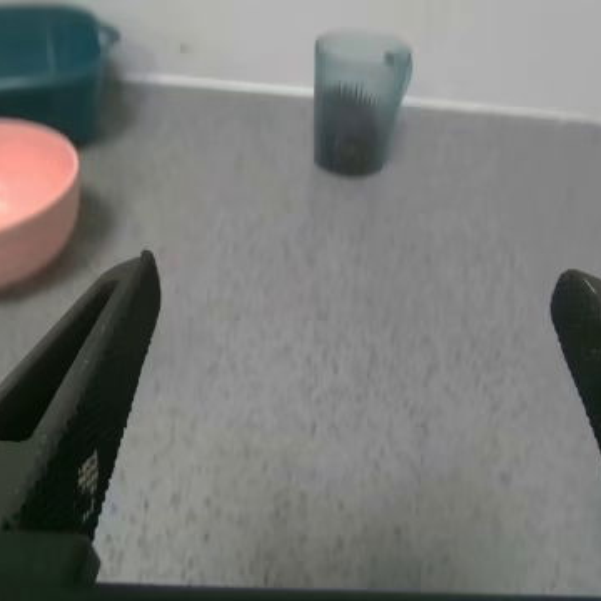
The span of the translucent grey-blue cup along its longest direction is 0.144 m.
